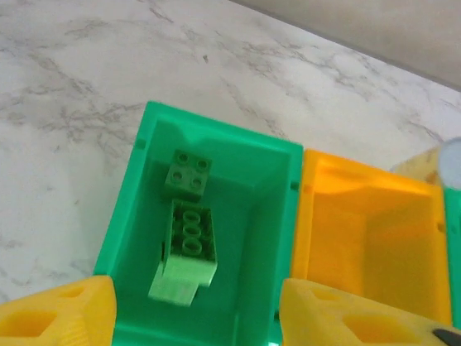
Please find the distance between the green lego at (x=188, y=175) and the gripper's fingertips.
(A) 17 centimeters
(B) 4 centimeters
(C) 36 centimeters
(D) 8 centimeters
A
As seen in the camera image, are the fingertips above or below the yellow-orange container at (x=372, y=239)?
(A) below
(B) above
A
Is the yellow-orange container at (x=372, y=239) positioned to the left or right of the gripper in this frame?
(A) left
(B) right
B
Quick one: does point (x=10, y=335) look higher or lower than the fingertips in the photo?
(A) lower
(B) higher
A
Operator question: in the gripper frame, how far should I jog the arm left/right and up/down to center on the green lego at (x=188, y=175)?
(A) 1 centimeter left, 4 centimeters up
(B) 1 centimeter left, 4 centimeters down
B
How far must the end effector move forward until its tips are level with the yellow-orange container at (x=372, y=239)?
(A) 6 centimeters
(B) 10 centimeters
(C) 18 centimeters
C
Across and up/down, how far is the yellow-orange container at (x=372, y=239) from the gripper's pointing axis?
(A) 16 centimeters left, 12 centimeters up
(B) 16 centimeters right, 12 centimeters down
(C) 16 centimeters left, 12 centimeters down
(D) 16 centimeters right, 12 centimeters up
B
